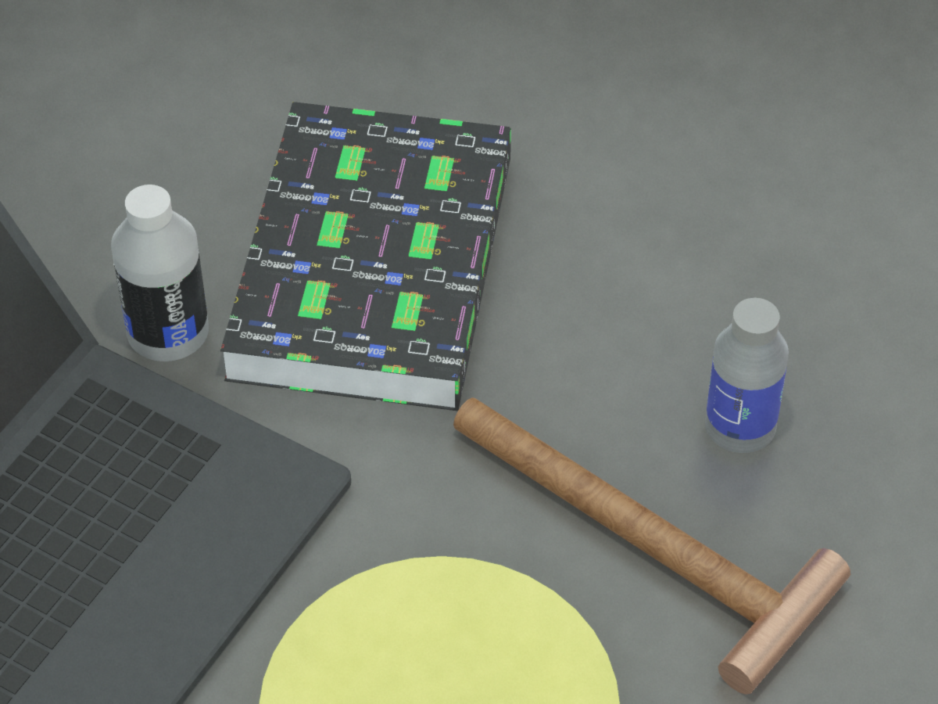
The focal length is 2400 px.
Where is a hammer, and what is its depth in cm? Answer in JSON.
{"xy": [672, 547], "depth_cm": 154.8}
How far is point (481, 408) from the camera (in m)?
1.62
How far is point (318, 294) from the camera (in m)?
1.67
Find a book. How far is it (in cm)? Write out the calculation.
Pixel: (370, 256)
Endpoints: (255, 231), (485, 278)
Apparent size = √((485 − 255)² + (278 − 231)²) = 235 px
Real size ≈ 16.9 cm
Depth = focal length × real size ÷ apparent size = 2400 × 16.9 ÷ 235 = 172.6 cm
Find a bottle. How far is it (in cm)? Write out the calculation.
Pixel: (747, 378)
Endpoints: (712, 370), (784, 380)
Apparent size = √((784 − 712)² + (380 − 370)²) = 73 px
Real size ≈ 4.7 cm
Depth = focal length × real size ÷ apparent size = 2400 × 4.7 ÷ 73 = 154.5 cm
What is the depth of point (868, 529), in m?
1.58
